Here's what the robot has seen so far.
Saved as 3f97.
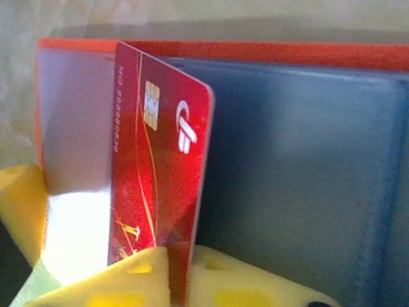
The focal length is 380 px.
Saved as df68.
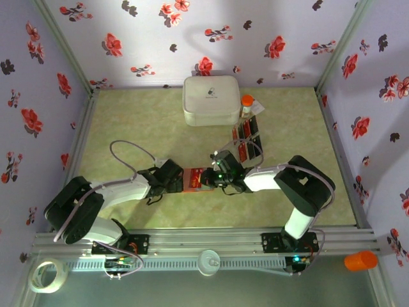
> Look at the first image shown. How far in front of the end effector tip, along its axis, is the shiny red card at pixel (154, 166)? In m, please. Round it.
0.01m
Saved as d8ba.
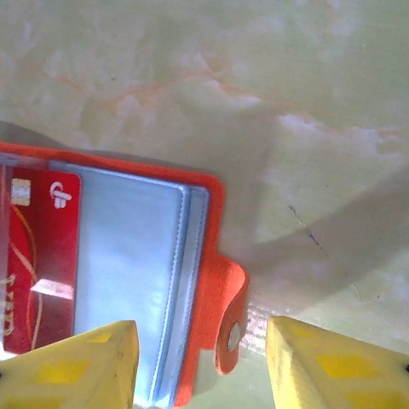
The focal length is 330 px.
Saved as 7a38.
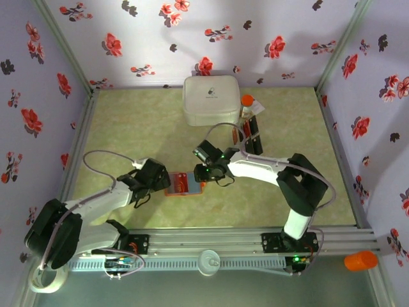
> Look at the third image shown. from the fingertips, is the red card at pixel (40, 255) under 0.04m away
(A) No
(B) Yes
(A)
